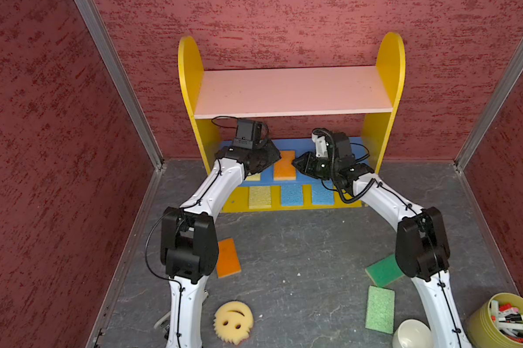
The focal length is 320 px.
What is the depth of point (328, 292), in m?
0.907
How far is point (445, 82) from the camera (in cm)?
101.6
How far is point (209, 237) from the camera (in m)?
0.580
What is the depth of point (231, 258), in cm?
95.6
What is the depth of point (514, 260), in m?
0.987
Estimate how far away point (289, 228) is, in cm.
104.4
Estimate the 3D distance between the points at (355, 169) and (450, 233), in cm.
47.7
